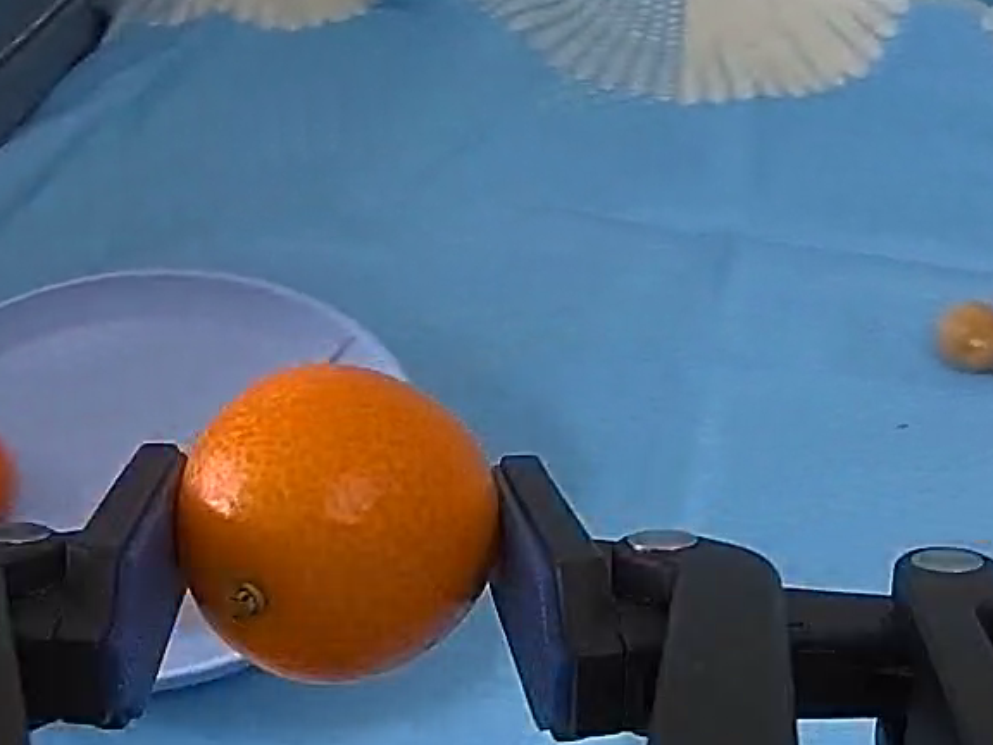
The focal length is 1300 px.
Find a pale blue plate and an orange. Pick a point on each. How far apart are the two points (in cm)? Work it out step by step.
Pale blue plate: pixel (83, 373), depth ~ 48.1 cm
Orange: pixel (333, 504), depth ~ 12.1 cm
Offset in the image plane ~ 10.7 cm
Depth offset = 48.1 - 12.1 = 36.0 cm
Straight-line distance = sqrt(offset in the image plane**2 + depth offset**2) = sqrt(10.7**2 + 36.0**2) = 37.6 cm
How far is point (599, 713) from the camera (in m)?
0.094
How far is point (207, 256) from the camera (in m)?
0.558
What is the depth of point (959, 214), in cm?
55.0
